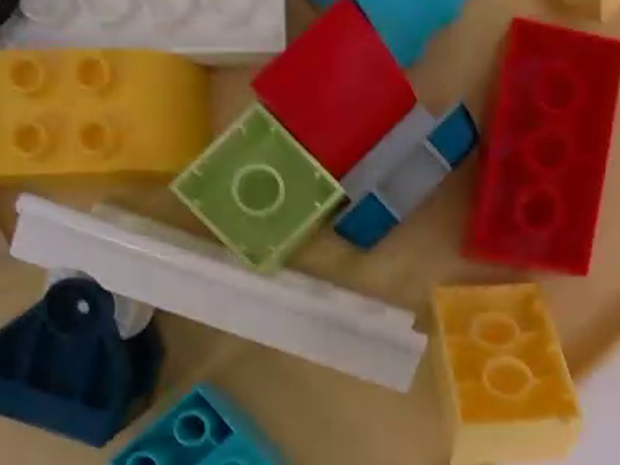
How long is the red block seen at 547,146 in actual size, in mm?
I'd say 66 millimeters.
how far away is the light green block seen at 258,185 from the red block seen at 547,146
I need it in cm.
About 7.8 centimeters, straight-line.
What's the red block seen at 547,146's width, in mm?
About 34 millimeters.
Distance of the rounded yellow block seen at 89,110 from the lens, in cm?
I'd say 16.1 centimeters.
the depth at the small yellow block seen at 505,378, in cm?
The small yellow block seen at 505,378 sits about 16.4 centimeters away.
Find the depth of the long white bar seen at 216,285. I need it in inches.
Close to 5.6 inches.
